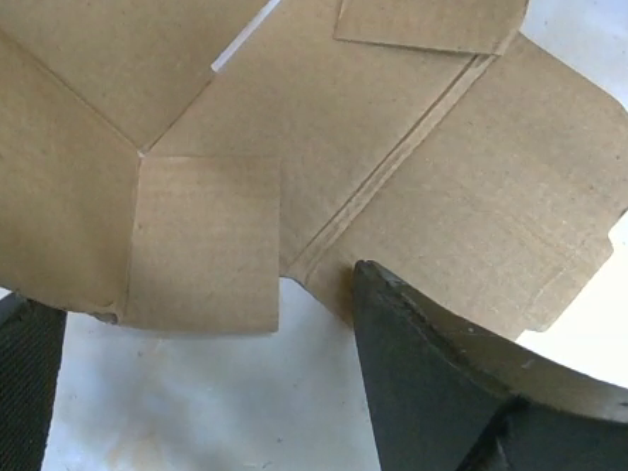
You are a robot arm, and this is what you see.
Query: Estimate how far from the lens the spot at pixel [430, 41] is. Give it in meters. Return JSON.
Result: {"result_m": 0.160}
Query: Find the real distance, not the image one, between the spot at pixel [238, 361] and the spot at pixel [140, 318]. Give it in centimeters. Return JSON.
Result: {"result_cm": 2.7}
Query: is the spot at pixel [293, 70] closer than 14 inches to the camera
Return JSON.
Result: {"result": true}
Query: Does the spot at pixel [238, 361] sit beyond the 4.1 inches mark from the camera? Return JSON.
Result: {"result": true}
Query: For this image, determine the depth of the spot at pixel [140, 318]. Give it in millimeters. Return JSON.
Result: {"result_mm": 155}
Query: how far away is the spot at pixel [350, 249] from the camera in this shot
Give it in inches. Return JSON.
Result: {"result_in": 6.3}
